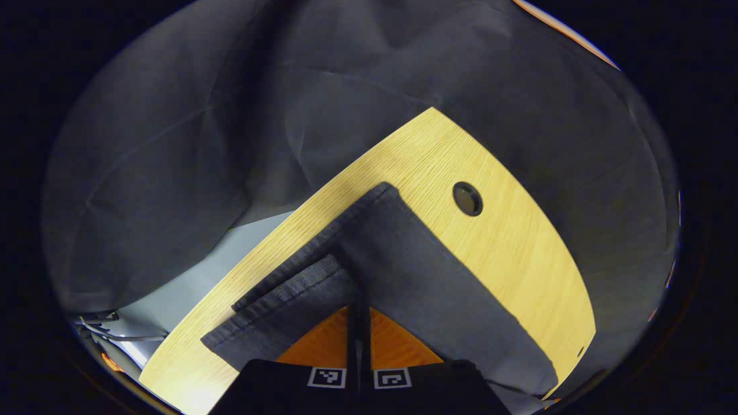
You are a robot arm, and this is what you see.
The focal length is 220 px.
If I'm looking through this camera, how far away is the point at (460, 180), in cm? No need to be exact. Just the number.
27
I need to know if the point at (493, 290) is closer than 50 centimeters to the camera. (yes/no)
Yes
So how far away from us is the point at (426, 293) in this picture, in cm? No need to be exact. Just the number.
19
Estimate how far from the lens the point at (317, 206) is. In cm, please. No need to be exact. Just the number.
20
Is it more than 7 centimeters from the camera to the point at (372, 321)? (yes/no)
Yes
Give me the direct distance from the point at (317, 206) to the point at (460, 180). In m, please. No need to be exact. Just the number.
0.19
